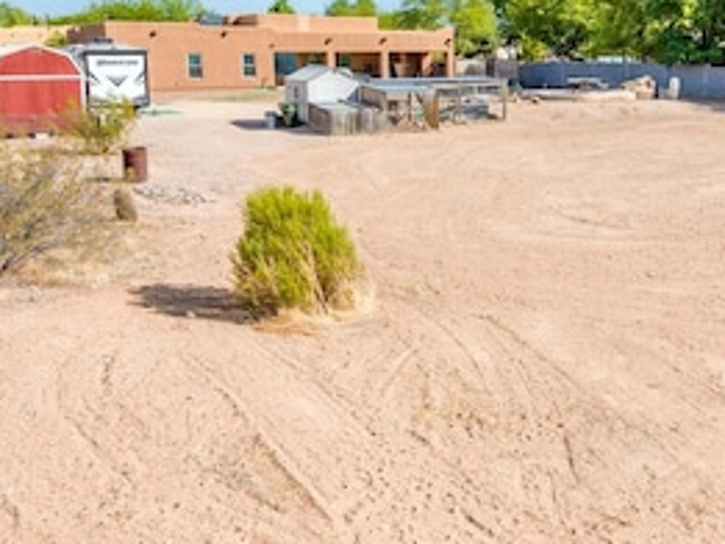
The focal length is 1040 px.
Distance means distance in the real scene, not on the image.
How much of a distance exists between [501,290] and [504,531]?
644cm

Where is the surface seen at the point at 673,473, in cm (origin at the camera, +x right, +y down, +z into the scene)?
(213, 139, 698)

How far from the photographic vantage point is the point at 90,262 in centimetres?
1408

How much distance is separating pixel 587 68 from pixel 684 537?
5628 cm

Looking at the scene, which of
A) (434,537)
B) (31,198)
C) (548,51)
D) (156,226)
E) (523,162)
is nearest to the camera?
(434,537)

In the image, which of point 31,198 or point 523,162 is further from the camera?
point 523,162

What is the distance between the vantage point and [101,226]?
48.2 feet

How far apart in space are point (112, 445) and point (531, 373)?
3.52 meters

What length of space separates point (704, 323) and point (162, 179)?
1497 centimetres

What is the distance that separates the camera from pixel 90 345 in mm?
10092

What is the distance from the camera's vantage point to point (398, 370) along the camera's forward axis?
9.38 metres

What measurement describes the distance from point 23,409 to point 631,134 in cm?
2792

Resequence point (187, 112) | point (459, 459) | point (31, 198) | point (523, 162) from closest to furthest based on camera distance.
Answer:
point (459, 459) < point (31, 198) < point (523, 162) < point (187, 112)

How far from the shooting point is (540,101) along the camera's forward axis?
156 ft

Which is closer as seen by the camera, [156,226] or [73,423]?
[73,423]

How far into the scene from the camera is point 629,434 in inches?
303

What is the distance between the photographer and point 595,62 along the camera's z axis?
2357 inches

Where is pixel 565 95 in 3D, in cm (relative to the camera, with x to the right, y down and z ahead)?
(985, -859, 4966)

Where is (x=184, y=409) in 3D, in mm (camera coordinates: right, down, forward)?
(-1325, 1052, 8476)

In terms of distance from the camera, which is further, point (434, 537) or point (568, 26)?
point (568, 26)

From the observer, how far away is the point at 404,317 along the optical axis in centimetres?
1121

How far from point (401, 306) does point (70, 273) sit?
424cm

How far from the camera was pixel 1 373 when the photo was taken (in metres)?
9.33
